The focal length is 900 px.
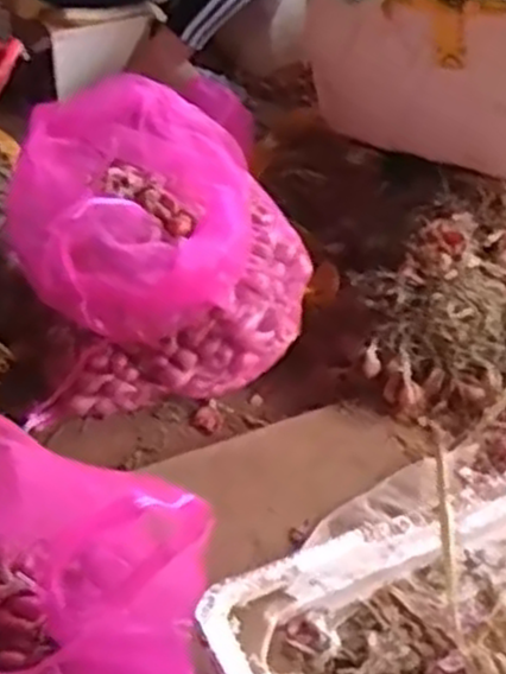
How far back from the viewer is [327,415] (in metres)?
1.154

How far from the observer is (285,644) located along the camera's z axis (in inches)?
20.04

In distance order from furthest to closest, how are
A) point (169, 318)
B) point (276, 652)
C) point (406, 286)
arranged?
point (406, 286), point (169, 318), point (276, 652)

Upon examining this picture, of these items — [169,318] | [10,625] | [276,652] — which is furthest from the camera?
[169,318]

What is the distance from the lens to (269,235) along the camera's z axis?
1131mm

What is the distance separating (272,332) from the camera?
1124 millimetres

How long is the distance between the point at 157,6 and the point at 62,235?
0.764 meters

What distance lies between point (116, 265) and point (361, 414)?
38.7 cm

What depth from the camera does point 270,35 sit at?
5.640 ft

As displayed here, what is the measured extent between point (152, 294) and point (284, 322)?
0.191 metres

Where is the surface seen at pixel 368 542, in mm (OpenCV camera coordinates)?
(69, 124, 544)

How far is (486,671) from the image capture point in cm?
48.7

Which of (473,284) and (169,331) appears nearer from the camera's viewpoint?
(169,331)

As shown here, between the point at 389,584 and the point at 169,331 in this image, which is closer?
the point at 389,584

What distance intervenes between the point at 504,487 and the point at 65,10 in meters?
1.199

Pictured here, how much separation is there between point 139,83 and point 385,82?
49.9 centimetres

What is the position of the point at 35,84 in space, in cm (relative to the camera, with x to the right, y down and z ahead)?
(-38.5, -44.4, 156.2)

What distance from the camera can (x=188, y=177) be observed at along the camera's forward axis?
1.136m

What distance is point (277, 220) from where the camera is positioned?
3.843 feet

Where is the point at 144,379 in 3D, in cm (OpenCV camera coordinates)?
(-13.7, 5.3, 112.3)

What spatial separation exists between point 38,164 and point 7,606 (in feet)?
1.907

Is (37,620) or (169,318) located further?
(169,318)

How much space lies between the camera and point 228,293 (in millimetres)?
1055
